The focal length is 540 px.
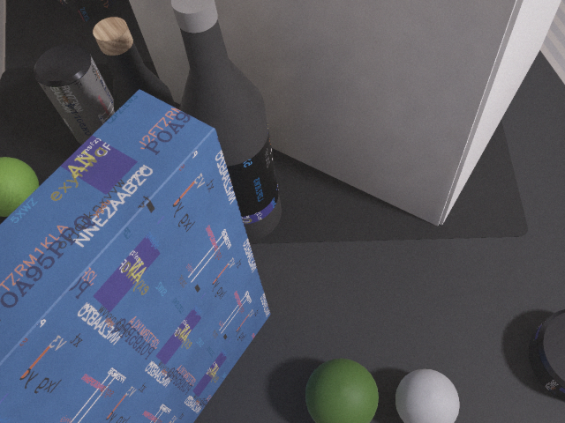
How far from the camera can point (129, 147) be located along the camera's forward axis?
304 mm

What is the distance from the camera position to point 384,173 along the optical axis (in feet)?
1.932

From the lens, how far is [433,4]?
386mm

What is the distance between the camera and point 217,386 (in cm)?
53.8

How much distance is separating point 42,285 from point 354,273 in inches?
15.04

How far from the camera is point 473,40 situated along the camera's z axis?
0.391 metres

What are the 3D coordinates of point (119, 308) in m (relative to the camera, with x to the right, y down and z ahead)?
(-0.093, 0.056, 0.312)

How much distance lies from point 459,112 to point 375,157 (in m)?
0.133

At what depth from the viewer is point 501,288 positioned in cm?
57.0

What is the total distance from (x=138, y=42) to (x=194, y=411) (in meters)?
0.542

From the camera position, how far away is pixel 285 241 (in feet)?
2.030

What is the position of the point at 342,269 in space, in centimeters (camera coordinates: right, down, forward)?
(6.7, 6.4, 59.6)

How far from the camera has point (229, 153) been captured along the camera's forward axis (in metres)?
0.478

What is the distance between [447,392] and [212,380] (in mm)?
214

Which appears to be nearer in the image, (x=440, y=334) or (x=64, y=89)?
(x=440, y=334)

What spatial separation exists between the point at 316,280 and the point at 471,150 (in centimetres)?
21.1

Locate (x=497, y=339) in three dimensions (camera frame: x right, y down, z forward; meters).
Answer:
(0.216, 0.129, 0.544)

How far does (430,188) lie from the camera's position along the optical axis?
1.847 feet

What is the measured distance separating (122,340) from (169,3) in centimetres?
37.9
